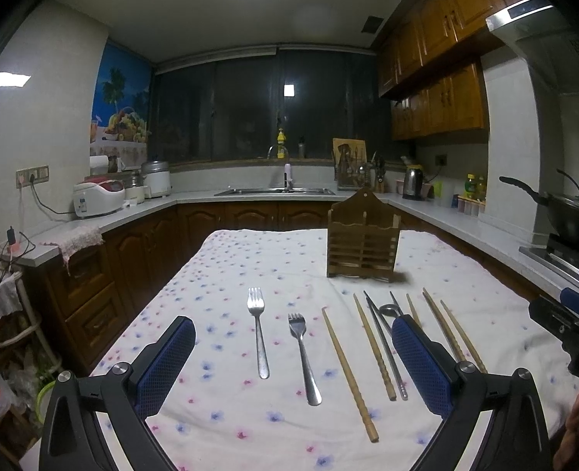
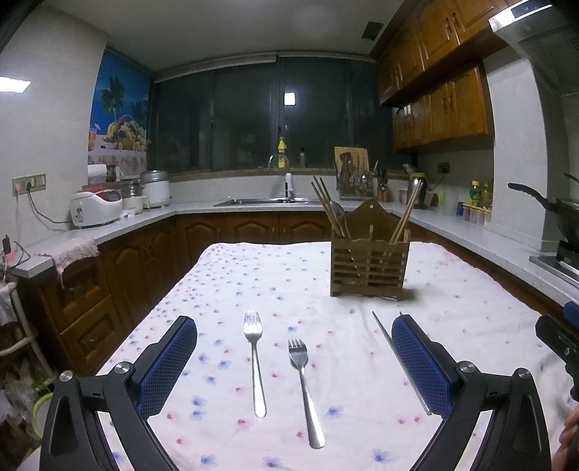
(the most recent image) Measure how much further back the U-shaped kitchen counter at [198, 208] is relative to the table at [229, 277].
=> About 38.6 inches further away.
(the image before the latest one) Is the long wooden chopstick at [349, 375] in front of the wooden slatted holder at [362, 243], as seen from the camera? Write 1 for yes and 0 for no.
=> 1
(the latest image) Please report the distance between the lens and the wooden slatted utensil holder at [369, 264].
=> Roughly 16.6 inches.
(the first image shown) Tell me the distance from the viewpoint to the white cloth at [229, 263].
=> I'd estimate 22.1 inches.
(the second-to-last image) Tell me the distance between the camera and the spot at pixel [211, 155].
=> Looks like 83.3 inches.
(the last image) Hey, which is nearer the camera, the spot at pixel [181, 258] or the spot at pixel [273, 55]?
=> The spot at pixel [181, 258] is the nearer one.
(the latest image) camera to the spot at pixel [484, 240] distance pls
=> About 25.7 inches from the camera.
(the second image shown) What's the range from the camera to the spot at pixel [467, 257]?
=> The camera is 25.7 inches from the spot at pixel [467, 257].
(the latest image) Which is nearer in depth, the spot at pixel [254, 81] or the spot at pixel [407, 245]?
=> Closer: the spot at pixel [407, 245]
